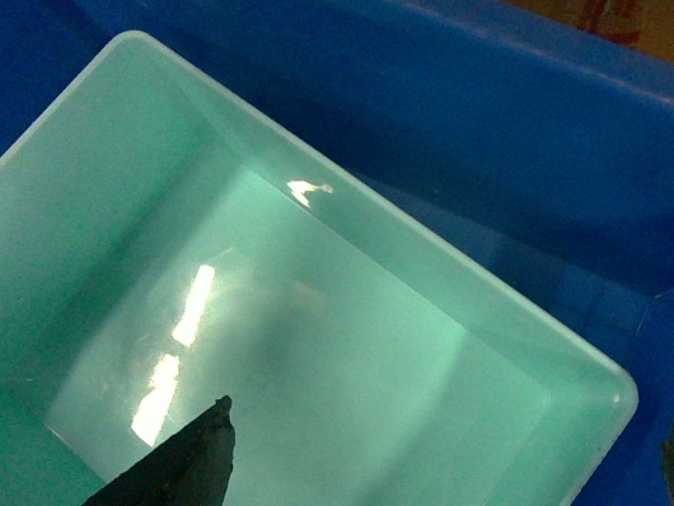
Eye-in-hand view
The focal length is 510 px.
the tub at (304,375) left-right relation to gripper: Left
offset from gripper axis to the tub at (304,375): Left by 7.0 cm, down by 12.7 cm
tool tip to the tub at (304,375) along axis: 17.8 cm
